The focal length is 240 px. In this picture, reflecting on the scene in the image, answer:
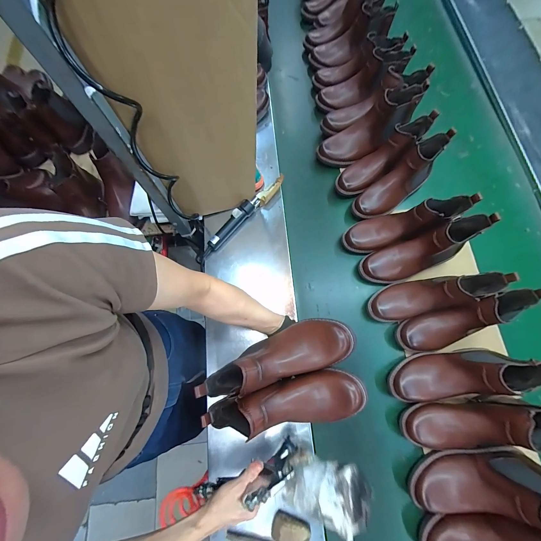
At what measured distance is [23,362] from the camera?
0.530 ft

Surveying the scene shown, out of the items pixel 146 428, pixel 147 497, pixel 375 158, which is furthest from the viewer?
pixel 147 497

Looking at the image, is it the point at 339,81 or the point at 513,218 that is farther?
the point at 339,81

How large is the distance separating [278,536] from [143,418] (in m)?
0.369

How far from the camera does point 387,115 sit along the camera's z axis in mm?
677

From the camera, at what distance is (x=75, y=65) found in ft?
0.891

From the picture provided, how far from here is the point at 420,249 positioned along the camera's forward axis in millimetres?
591

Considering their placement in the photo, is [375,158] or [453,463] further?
[375,158]

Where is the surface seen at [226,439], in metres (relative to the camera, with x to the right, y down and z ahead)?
(-0.097, 0.376, 0.535)

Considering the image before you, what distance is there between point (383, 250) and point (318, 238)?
7.58 inches

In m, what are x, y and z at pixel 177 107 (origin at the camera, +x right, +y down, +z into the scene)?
(-0.147, -0.257, 0.380)

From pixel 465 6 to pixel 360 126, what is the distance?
0.938 metres

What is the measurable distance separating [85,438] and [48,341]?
11.4 centimetres

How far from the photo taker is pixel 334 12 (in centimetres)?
90.6

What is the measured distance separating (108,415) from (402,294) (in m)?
0.626

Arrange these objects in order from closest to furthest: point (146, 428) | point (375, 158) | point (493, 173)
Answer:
point (146, 428), point (375, 158), point (493, 173)

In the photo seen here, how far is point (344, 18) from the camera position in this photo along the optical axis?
0.841 m

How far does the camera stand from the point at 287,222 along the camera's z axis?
0.783 metres

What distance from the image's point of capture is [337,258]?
706 mm

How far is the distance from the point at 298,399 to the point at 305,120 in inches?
34.72

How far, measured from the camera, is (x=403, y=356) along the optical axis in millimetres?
616

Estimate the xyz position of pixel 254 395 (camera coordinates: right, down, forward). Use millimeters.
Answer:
(-27, 212, 407)

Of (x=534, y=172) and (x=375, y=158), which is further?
(x=534, y=172)
